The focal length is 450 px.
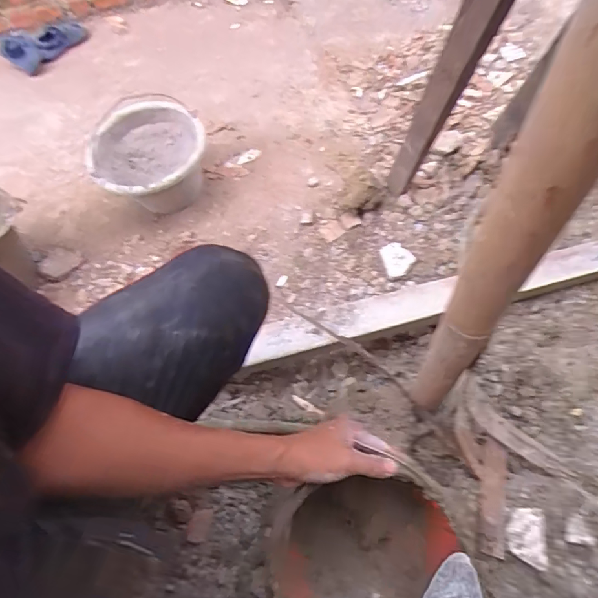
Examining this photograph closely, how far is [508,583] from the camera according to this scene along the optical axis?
0.611 meters

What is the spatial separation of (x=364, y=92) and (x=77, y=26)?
91.8 cm

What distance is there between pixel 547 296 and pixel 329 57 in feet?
3.282

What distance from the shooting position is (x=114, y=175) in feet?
3.414

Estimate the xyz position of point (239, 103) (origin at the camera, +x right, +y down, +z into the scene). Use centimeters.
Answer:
(-17.4, -57.9, 130.1)

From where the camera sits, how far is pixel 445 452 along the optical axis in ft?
2.511

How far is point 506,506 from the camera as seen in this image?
25.87 inches

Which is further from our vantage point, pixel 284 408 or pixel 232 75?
pixel 232 75

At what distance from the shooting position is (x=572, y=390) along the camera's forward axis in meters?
0.726

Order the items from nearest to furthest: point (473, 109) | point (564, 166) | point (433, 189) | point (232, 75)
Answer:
point (564, 166), point (433, 189), point (473, 109), point (232, 75)

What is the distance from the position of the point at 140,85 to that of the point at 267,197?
2.104 feet

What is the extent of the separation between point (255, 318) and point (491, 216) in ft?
0.810

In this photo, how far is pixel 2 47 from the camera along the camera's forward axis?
1.337m

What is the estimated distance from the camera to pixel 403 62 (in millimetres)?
1295

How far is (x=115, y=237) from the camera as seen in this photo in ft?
3.566

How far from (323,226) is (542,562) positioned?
2.416 feet

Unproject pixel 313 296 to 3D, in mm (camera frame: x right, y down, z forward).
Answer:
(33, -7, 982)

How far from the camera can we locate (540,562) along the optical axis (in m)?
0.596

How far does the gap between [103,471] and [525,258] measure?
0.396 metres

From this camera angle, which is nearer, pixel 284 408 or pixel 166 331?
pixel 166 331

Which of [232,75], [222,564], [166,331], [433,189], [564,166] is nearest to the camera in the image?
[564,166]

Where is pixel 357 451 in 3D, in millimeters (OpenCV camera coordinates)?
(66, 167, 498)

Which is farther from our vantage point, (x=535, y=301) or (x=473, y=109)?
(x=473, y=109)
